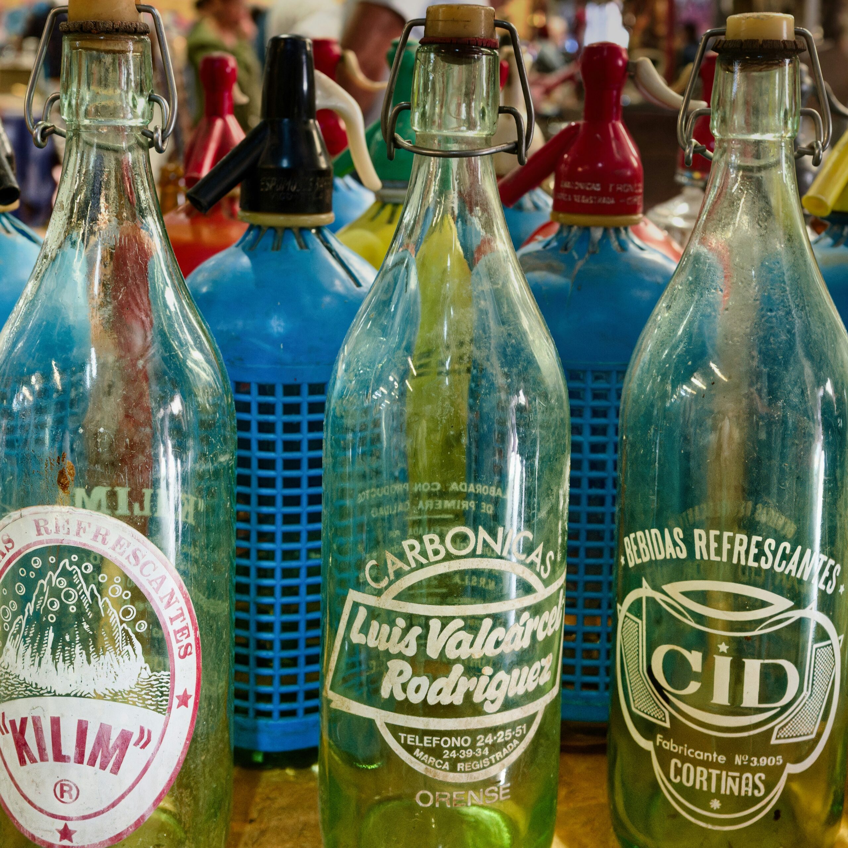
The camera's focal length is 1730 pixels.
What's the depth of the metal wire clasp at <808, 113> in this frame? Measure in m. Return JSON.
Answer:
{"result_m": 0.655}
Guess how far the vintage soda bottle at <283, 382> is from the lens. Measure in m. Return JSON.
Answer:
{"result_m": 0.701}
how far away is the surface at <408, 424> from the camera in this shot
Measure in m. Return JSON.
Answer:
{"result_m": 0.656}
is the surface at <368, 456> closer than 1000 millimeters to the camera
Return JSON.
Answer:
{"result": true}
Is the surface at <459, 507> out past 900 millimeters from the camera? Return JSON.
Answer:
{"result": false}
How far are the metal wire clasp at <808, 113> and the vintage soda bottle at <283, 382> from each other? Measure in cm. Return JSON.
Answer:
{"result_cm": 23.1}
